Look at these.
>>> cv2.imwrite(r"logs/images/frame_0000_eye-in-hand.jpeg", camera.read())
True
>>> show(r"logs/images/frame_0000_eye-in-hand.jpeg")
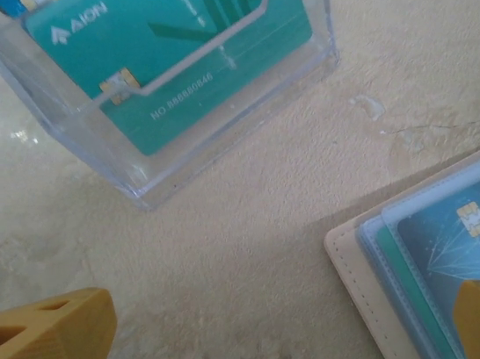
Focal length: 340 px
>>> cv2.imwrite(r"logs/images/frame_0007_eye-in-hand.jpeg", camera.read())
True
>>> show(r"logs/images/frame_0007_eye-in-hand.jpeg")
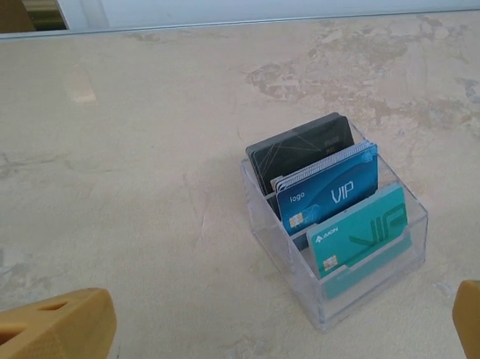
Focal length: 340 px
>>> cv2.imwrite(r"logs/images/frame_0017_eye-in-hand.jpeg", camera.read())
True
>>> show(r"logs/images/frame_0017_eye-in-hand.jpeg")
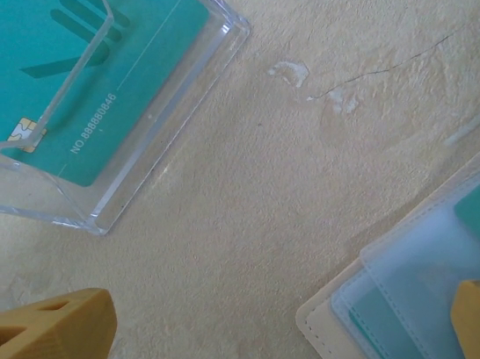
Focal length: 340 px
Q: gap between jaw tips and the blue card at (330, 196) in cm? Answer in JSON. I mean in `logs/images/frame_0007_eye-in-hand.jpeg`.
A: {"estimate_cm": 16.4}
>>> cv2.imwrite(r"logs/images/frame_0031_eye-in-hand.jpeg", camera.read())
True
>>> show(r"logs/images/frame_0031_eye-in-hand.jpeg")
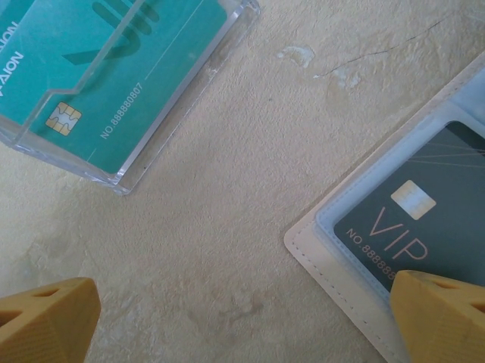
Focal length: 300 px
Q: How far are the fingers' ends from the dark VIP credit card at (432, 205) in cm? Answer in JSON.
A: {"estimate_cm": 6.9}
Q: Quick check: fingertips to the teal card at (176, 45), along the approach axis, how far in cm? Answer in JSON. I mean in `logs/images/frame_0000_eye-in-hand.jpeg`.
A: {"estimate_cm": 5.6}
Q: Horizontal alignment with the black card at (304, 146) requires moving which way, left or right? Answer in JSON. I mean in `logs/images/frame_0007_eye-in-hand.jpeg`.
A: {"estimate": "right"}
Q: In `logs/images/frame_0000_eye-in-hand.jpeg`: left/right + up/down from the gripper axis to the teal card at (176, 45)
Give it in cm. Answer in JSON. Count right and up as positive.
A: {"right_cm": -3.6, "up_cm": 6.0}
